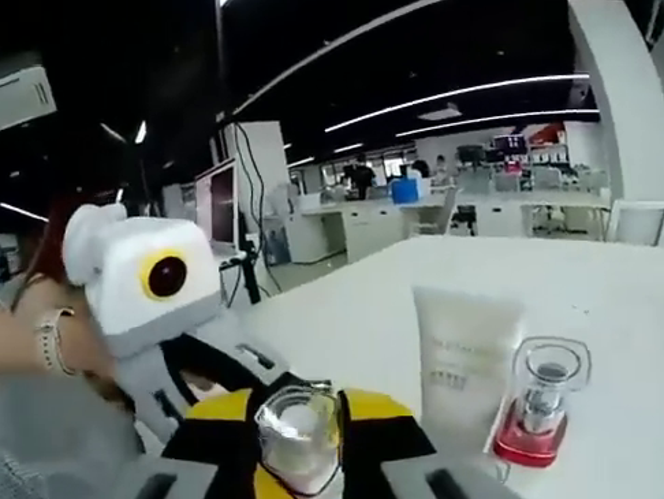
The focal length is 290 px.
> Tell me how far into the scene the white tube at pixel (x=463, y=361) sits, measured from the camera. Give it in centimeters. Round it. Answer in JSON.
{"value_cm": 12}
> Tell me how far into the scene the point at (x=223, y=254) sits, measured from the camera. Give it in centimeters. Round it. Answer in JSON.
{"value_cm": 70}
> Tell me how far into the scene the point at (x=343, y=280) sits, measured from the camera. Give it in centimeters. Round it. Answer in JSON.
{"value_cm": 78}
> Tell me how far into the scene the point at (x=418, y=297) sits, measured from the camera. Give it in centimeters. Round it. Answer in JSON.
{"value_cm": 14}
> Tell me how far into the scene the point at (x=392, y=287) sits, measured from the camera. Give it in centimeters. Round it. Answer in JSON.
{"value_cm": 67}
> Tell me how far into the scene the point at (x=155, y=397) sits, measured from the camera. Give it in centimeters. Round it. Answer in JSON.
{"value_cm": 11}
